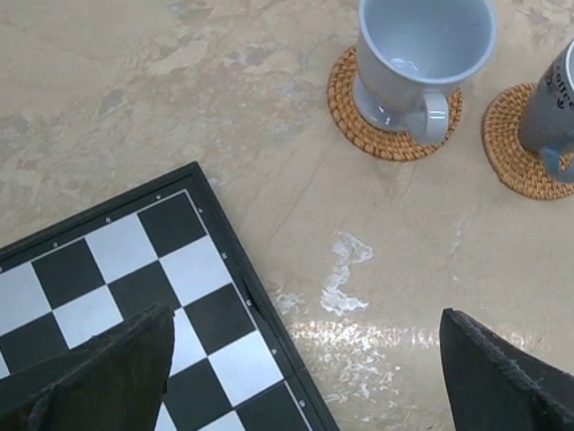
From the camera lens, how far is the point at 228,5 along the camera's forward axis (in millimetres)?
424

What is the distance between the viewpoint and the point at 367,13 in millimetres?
320

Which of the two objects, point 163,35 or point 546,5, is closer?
point 163,35

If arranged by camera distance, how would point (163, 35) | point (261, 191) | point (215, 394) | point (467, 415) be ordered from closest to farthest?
point (467, 415) → point (215, 394) → point (261, 191) → point (163, 35)

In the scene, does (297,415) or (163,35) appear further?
(163,35)

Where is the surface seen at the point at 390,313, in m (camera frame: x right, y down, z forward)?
(0.074, 0.070, 0.362)

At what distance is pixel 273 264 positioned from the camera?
0.37 meters

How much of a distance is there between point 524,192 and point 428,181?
3.01 inches

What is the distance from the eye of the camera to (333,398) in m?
0.34

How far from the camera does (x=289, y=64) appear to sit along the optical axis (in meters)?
0.41

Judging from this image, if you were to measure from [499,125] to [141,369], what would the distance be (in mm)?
362

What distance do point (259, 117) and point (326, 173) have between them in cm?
6.7

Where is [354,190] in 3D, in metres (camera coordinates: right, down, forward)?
(0.051, -0.019, 0.386)

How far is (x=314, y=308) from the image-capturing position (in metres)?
0.36

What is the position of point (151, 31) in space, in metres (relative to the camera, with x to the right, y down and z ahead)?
(-0.104, -0.142, 0.415)

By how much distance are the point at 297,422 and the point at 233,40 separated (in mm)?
288

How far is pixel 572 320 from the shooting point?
366 mm

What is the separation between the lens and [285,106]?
0.40 meters

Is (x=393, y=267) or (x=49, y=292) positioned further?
(x=393, y=267)

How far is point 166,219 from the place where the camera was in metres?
0.35

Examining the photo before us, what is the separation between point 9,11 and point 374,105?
0.28 m

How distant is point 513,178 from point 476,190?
32 mm

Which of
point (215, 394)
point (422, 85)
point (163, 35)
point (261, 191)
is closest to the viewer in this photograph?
point (422, 85)
